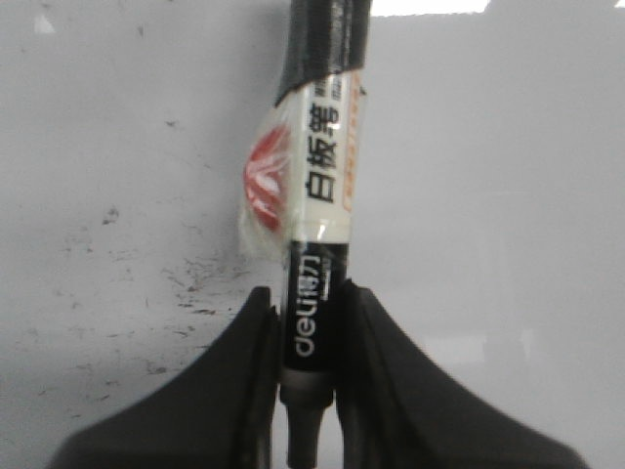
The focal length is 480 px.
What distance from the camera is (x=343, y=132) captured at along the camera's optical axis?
109 millimetres

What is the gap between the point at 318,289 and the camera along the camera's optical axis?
0.109m

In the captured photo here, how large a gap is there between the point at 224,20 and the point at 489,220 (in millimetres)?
119

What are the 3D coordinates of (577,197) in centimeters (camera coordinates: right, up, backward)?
(10.0, 0.6, -18.2)

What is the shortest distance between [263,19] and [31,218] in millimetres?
107

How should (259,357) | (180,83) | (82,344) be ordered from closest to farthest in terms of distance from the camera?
1. (259,357)
2. (180,83)
3. (82,344)

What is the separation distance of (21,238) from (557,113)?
0.642 feet

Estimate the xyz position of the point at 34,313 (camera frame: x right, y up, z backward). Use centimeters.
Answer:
(-10.6, -3.8, -18.4)

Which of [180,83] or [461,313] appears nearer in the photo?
[180,83]

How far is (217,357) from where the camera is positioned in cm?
8.7

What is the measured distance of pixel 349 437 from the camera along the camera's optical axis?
0.335 ft

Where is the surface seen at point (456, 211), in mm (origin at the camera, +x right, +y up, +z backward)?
(54, 0, -181)

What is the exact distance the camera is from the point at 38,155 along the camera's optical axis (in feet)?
0.538

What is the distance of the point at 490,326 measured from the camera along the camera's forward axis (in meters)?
0.201

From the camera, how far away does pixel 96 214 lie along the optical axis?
173mm

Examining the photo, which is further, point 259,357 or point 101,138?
point 101,138

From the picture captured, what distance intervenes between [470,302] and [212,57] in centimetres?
13.6

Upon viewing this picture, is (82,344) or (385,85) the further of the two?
(82,344)

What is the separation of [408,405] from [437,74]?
4.80 inches

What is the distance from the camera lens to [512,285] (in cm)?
19.4

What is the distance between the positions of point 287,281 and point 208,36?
8.8 cm

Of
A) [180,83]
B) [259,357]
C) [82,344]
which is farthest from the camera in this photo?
[82,344]

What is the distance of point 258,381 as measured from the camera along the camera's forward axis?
8.4cm
